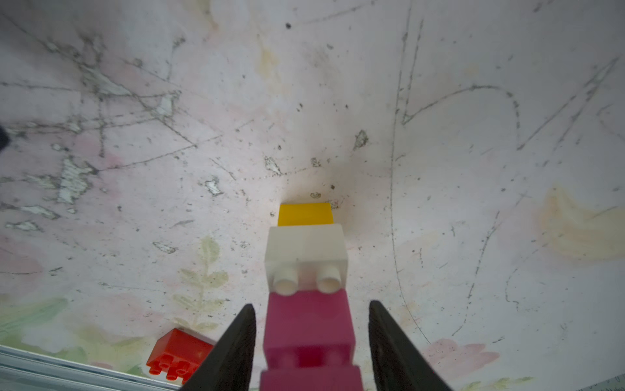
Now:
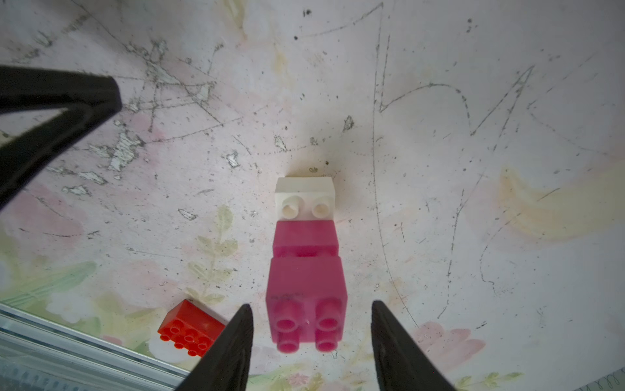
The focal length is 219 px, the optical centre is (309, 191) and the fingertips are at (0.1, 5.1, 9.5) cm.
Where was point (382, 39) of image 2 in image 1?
[412, 25]
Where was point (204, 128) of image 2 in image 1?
[172, 151]
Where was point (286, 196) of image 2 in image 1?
[281, 265]
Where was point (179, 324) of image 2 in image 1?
[169, 359]
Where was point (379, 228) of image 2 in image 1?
[393, 254]
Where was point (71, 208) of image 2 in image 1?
[22, 244]
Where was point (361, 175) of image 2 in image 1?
[375, 199]
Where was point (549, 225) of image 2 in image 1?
[594, 245]
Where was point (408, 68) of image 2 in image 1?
[445, 66]
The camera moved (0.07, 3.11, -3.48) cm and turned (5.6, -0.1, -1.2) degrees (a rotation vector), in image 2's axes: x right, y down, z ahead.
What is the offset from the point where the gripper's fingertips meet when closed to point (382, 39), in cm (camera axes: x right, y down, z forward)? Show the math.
Same point in image 1: (412, 25)
Lens distortion: small
Corrected for the turn = (412, 25) rotated by (-5.6, 0.1, 1.2) degrees = (409, 58)
Disparity in x = 409 - 382 = 27 px
Pixels from centre = 409 - 309 = 100 px
Depth = (focal length × move right - pixels from centre × move ahead) / disparity = (219 × 0.07 - 100 × (-3.48)) / 27 = (15.33 - (-348)) / 27 = 363.33 / 27 = 13.5 cm
Right of the camera ≈ 4.5 cm
Down from the camera ≈ -8.8 cm
Offset = (right, down, depth) - fingertips = (4.5, -8.8, 13.5) - (0.1, 5.1, 9.5) = (4.4, -13.9, 4.0) cm
Between the fingers? no
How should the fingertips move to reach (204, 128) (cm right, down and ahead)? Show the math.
Same point in image 1: (172, 151)
Lens distortion: small
Corrected for the turn = (172, 151) rotated by (-5.6, 0.1, 1.2) degrees = (175, 170)
Disparity in y = 170 - 128 = 42 px
Pixels from centre = 170 - 191 = -21 px
Depth = (focal length × move down - pixels from centre × move ahead) / disparity = (219 × 3.11 - (-21) × (-3.48)) / 42 = (681.09 - 73.08) / 42 = 608.01 / 42 = 14.5 cm
Right of the camera ≈ -7.0 cm
Down from the camera ≈ -3.9 cm
Offset = (right, down, depth) - fingertips = (-7.0, -3.9, 14.5) - (0.1, 5.1, 9.5) = (-7.1, -9.0, 5.0) cm
Between the fingers? no
